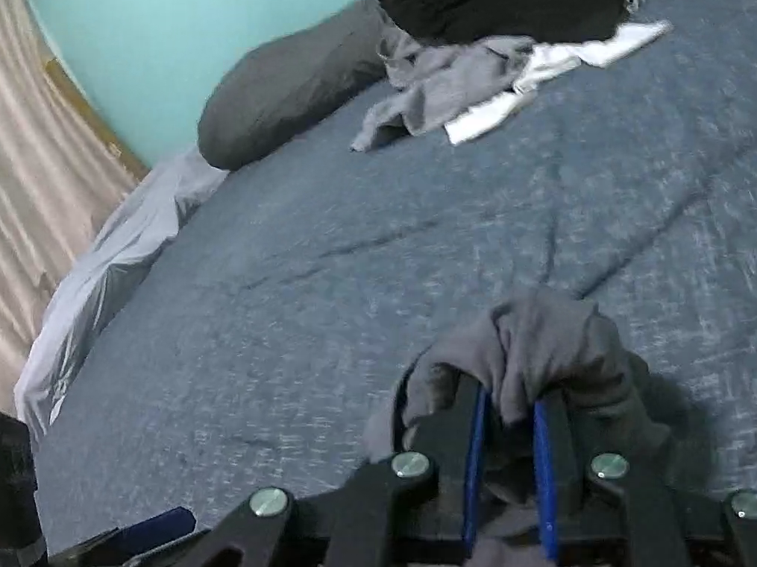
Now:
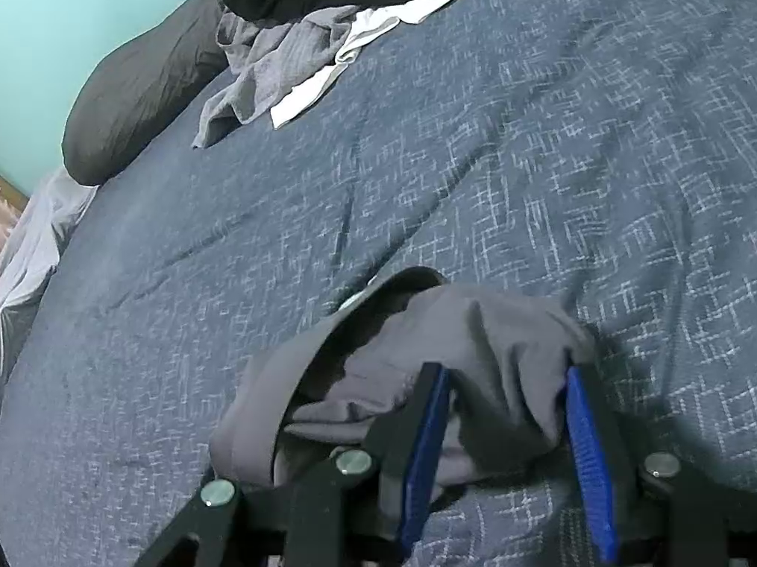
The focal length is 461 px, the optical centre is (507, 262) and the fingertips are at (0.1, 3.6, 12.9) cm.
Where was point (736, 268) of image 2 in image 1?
out of view
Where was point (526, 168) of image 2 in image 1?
[739, 218]
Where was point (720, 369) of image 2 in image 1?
out of view
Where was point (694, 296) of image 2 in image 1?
out of view
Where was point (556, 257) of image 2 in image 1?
out of view
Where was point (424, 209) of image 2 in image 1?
[639, 243]
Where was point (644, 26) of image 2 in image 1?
out of view
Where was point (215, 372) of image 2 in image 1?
[387, 369]
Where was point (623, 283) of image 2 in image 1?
out of view
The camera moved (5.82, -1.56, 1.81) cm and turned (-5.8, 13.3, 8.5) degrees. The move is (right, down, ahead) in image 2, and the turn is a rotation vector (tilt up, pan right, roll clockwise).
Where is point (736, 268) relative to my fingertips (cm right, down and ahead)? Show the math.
In image 1: out of view, so can't triangulate
Depth ≈ 16.3 cm
Right of the camera ≈ 8.9 cm
Down from the camera ≈ 0.2 cm
Offset = (right, down, depth) − fingertips = (8.9, 0.2, 16.3) − (0.1, 3.6, 12.9) = (8.8, -3.4, 3.4) cm
Between the fingers? no
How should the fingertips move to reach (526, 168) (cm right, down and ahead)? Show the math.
In image 1: (739, 218)
Lens distortion: too large to triangulate
Depth ≈ 23.9 cm
Right of the camera = (x − centre x) × depth / focal length = (526 − 507) × 23.9 / 461 = 1.0 cm
Down from the camera = (y − centre y) × depth / focal length = (168 − 262) × 23.9 / 461 = -4.9 cm
Offset = (right, down, depth) − fingertips = (1.0, -4.9, 23.9) − (0.1, 3.6, 12.9) = (0.9, -8.5, 11.0) cm
Between the fingers? no
